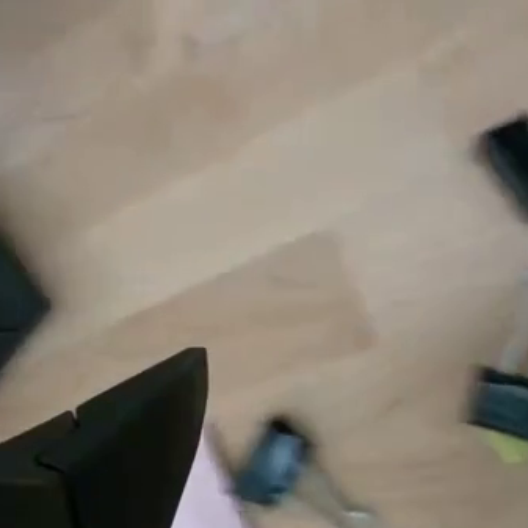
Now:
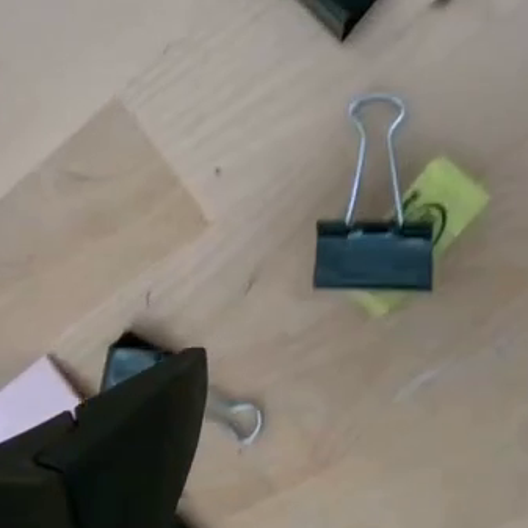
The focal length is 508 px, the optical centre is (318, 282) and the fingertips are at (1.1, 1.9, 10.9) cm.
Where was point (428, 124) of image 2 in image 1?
out of view
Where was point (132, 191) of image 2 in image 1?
[318, 301]
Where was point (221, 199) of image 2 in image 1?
[391, 326]
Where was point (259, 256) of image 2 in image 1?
[409, 382]
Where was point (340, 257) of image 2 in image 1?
[493, 400]
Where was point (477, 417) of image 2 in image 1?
out of view
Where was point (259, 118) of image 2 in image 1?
[441, 268]
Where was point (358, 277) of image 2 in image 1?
[504, 423]
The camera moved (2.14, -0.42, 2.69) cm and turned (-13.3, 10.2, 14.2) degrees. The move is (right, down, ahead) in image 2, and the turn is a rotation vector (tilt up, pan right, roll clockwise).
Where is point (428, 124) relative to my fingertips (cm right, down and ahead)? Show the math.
Same point in image 1: out of view, so can't triangulate
Depth by eye ~ 14.2 cm
Right of the camera = (x - centre x) * depth / focal length = (428 - 318) * 14.2 / 508 = 3.1 cm
Down from the camera = (y - centre y) * depth / focal length = (124 - 282) * 14.2 / 508 = -4.4 cm
Offset = (right, down, depth) - fingertips = (3.1, -4.4, 14.2) - (1.1, 1.9, 10.9) = (2.0, -6.3, 3.3) cm
Between the fingers? no
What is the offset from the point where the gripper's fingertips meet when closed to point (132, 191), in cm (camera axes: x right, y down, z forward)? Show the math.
Same point in image 1: (318, 301)
Lens distortion: small
Corrected for the turn = (318, 301) rotated by (13.3, -10.2, -14.2) degrees = (216, 193)
Shift in x = 216 - 132 = 84 px
Pixels from centre = 216 - 318 = -102 px
Depth = (focal length * move right - pixels from centre * move ahead) / shift = (508 * 2.14 - (-102) * 2.69) / 84 = (1087.12 - (-274.38)) / 84 = 1361.5 / 84 = 16.2 cm
Right of the camera = (x - centre x) * depth / focal length = (132 - 318) * 16.2 / 508 = -5.9 cm
Down from the camera = (y - centre y) * depth / focal length = (191 - 282) * 16.2 / 508 = -2.9 cm
Offset = (right, down, depth) - fingertips = (-5.9, -2.9, 16.2) - (1.1, 1.9, 10.9) = (-7.0, -4.8, 5.3) cm
Between the fingers? no
